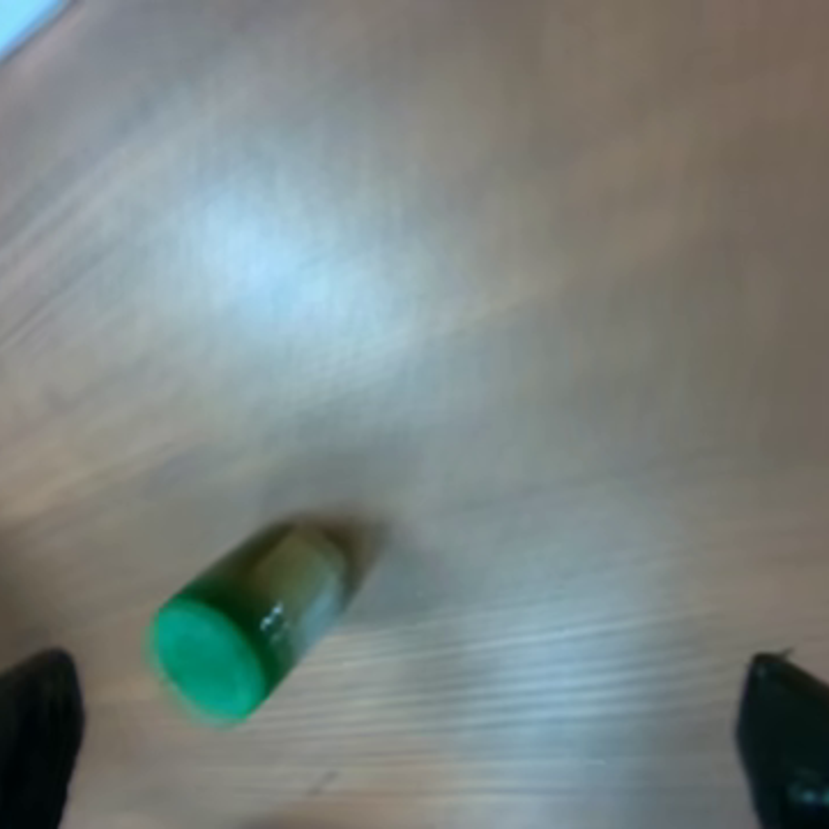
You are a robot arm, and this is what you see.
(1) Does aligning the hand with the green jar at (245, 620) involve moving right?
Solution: no
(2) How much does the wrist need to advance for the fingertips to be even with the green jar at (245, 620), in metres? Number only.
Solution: 0.189
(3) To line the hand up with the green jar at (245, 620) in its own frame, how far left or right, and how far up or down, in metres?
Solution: 0.074 left, 0.149 down
